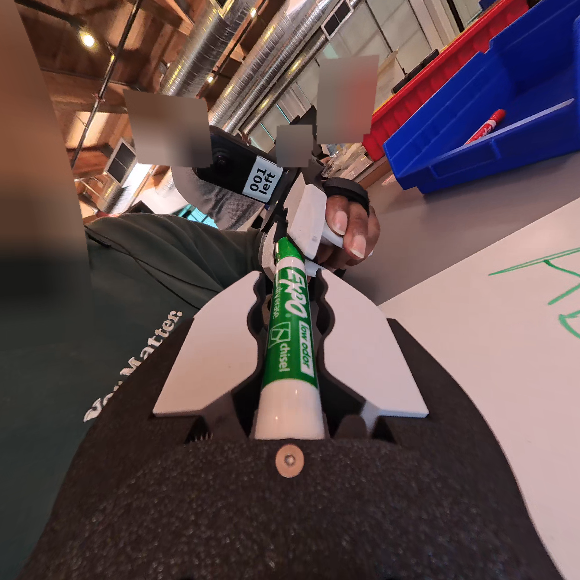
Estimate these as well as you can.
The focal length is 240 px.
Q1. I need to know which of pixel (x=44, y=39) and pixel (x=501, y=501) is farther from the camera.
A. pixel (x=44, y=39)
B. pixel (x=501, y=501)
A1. A

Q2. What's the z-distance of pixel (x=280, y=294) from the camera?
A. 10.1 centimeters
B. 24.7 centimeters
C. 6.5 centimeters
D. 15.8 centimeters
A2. A

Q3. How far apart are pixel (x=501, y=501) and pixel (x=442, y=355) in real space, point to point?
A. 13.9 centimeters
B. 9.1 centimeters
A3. A

